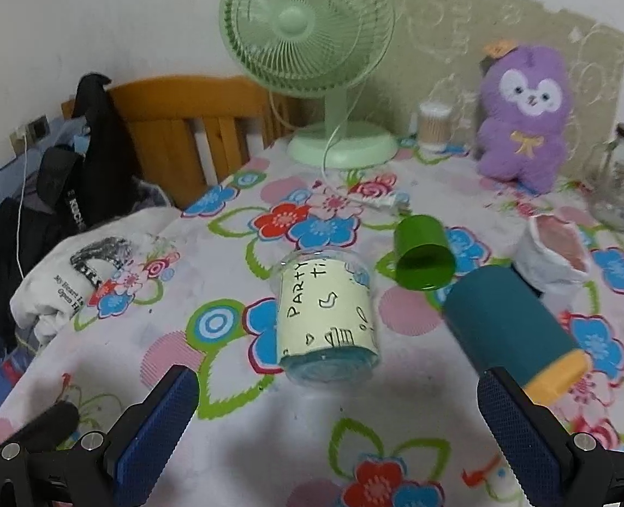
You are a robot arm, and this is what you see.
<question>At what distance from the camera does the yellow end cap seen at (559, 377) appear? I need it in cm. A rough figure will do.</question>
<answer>About 14 centimetres.</answer>
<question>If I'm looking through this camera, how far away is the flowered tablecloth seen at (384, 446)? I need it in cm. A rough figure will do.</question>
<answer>Roughly 18 centimetres from the viewpoint.</answer>
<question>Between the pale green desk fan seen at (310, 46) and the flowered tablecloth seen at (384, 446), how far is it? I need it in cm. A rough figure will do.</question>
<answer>Approximately 39 centimetres.</answer>
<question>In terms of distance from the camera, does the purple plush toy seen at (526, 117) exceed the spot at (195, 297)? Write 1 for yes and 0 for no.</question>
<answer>1</answer>
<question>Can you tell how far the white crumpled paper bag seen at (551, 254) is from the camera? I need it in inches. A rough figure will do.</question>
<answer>It's roughly 8 inches from the lens.</answer>
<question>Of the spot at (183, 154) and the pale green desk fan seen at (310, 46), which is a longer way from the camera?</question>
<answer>The spot at (183, 154) is deeper.</answer>
